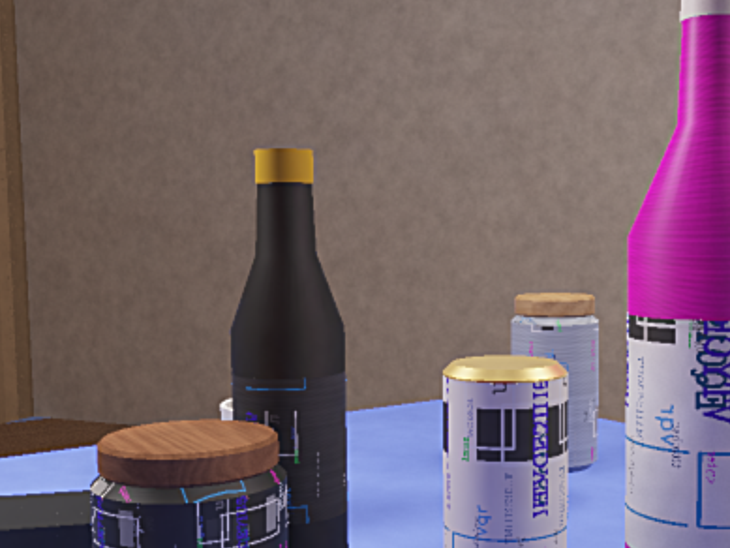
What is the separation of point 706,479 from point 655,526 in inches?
1.33

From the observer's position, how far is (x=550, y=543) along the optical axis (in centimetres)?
42.8

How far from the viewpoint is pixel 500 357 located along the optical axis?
18.15 inches

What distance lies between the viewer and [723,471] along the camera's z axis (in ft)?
1.478

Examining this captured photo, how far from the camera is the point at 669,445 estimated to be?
460 millimetres

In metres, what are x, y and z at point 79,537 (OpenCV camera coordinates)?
(-0.153, 0.142, 0.578)

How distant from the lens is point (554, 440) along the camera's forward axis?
16.83 inches

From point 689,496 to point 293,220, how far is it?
23.8cm

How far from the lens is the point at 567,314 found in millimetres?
788

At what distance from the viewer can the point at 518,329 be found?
0.805 metres

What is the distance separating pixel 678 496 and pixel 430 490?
317 millimetres

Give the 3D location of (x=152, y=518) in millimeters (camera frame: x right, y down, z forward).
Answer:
(-88, 102, 446)

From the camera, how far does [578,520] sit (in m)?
0.670
